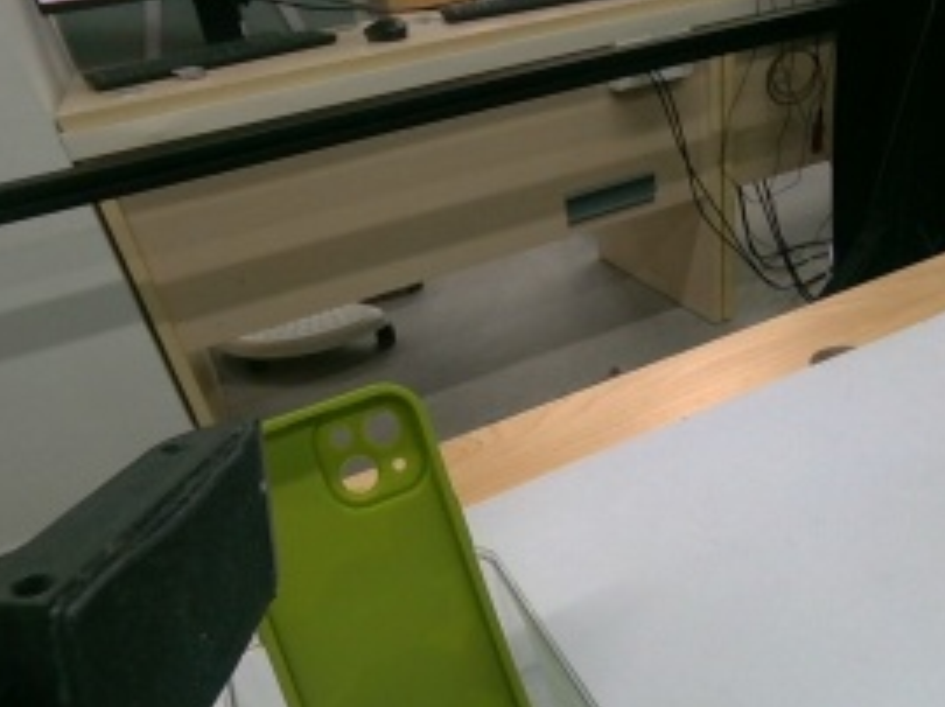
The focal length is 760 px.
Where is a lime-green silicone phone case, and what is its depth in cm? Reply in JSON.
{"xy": [383, 635], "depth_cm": 26.7}
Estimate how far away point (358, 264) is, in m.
1.420
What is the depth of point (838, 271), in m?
1.565
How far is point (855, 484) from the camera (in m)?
0.396
